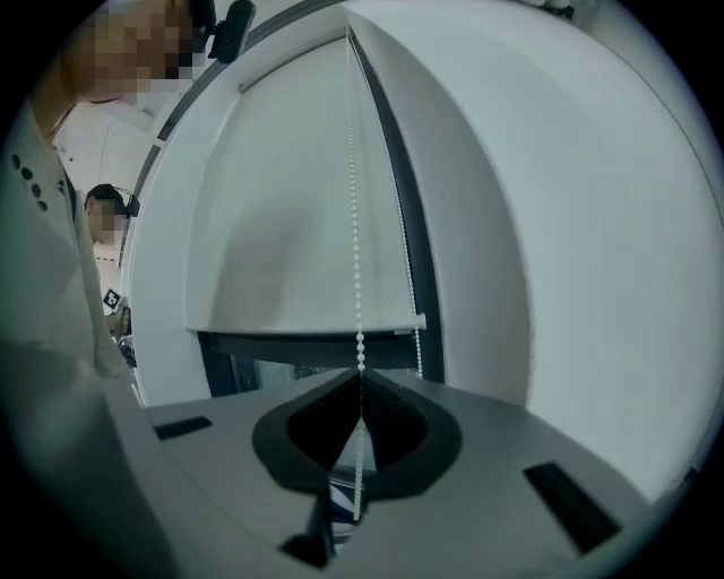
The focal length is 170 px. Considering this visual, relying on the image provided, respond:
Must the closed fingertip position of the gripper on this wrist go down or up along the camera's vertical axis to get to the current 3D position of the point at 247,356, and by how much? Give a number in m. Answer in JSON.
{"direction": "down", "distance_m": 0.163}

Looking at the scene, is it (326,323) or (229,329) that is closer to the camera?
(326,323)

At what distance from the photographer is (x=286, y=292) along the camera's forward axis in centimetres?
29.7

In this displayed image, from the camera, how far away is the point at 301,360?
38.9cm

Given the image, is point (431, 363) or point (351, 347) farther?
point (351, 347)

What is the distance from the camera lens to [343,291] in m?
0.27

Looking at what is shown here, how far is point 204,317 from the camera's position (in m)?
0.39

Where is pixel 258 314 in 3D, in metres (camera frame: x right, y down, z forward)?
(-0.211, 0.055, 0.314)

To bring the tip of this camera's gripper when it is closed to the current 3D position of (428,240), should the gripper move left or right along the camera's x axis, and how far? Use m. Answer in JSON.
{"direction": "right", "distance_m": 0.114}

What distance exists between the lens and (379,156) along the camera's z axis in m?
0.27

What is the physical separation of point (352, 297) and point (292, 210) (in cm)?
21.4

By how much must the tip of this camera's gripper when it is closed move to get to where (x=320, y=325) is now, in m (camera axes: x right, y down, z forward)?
(-0.061, 0.008, 0.165)

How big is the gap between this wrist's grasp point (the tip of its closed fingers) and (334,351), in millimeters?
275

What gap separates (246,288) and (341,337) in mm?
234

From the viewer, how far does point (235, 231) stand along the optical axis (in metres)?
0.36

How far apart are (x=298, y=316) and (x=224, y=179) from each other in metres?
0.55

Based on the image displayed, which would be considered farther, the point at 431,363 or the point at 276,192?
the point at 276,192

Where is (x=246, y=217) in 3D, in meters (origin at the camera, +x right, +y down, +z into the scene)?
(-0.282, -0.170, 0.352)

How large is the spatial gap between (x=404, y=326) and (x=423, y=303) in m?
0.05

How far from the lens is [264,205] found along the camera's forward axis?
0.34 metres

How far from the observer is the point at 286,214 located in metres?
0.31

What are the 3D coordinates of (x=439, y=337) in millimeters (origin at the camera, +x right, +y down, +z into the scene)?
(121, 79, 251)

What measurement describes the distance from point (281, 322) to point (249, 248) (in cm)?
18.9

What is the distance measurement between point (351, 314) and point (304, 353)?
210 mm

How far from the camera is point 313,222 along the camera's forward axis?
0.958 feet
